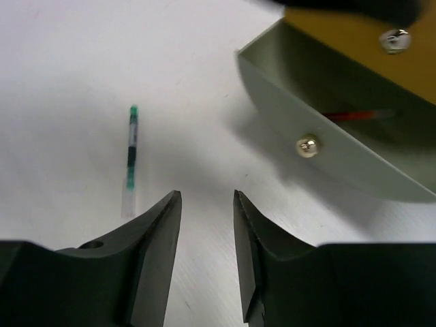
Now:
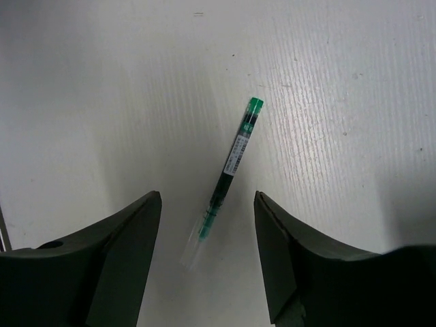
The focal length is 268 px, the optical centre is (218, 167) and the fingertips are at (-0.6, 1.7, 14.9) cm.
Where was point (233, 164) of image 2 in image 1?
[132, 140]
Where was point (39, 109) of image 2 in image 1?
out of view
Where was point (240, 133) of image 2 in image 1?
[130, 124]
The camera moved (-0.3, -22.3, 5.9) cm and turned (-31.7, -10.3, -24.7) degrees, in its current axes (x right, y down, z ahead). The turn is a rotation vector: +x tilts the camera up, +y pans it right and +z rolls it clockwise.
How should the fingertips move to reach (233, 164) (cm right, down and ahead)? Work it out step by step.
Same point in image 1: (132, 140)
Lens distortion: small
Without the rotation = (132, 140) rotated by (31.7, 10.3, 24.7) degrees = (227, -64)
Shift in y = -64 - 164 = -228 px
Pixels from centre = -64 - 167 = -231 px
Depth = (focal length × move down - pixels from centre × move ahead) / shift = (268 × (-22.3) - (-231) × 5.9) / (-228) = (-5976.4 - (-1362.9)) / (-228) = -4613.5 / (-228) = 20.2 cm
Right of the camera = (x - centre x) × depth / focal length = (233 - 218) × 20.2 / 268 = 1.1 cm
Down from the camera = (y - centre y) × depth / focal length = (164 - 167) × 20.2 / 268 = -0.2 cm
From the fingertips = (right, down, depth) - fingertips = (1.1, -0.2, 20.2) - (-0.6, 1.7, 14.9) = (1.7, -1.9, 5.3) cm
Would the fingertips close on that exact spot? no
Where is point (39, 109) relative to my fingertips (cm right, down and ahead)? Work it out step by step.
Same point in image 1: out of view, so can't triangulate
Depth ≈ 21.7 cm
Right of the camera ≈ -14.7 cm
Down from the camera ≈ -4.8 cm
From the fingertips = (right, down, depth) - fingertips = (-14.7, -4.8, 21.7) - (-0.6, 1.7, 14.9) = (-14.1, -6.5, 6.8) cm
Would the fingertips close on that exact spot? no
